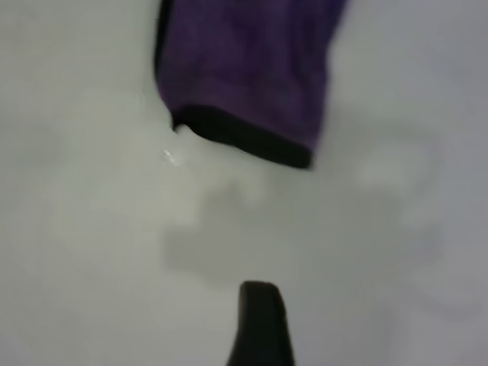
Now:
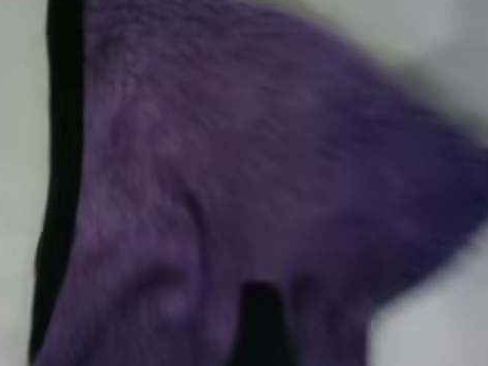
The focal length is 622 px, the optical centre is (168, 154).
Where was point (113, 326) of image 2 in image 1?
[178, 60]
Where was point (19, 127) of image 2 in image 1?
out of view
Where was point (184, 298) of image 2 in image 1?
[213, 49]
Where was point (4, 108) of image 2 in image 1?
out of view
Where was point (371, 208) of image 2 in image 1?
[297, 6]
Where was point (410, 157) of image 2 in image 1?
out of view
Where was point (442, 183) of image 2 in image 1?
out of view
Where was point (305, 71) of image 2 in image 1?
out of view
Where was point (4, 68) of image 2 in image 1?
out of view
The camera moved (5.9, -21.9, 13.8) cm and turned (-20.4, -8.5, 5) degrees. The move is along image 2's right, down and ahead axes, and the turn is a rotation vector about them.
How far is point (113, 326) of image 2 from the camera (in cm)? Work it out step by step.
In image 1: (178, 60)
Lens distortion: small
Without the rotation = (178, 60) rotated by (20.4, 8.5, -5) degrees = (259, -199)
Disparity in y = -199 - 326 = -525 px
Pixels from centre = -199 - 154 = -353 px
Depth = (focal length * move down - pixels from centre * move ahead) / disparity = (622 * (-21.9) - (-353) * 13.8) / (-525) = (-13621.8 - (-4871.4)) / (-525) = -8750.4 / (-525) = 16.7 cm
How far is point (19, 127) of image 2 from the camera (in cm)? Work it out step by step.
In image 1: out of view, so can't triangulate
Estimated depth ≈ 17.6 cm
